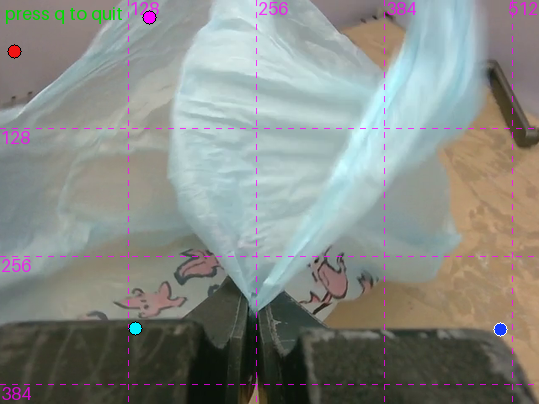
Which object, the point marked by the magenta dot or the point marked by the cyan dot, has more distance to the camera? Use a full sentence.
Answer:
Comparing how far the point marked by the magenta dot and the point marked by the cyan dot are from the camera, the farther is the point marked by the magenta dot.
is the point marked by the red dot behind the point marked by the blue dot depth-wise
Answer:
yes
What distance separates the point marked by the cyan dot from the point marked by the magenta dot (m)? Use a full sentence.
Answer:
The straight-line distance between the point marked by the cyan dot and the point marked by the magenta dot is 0.218 m.
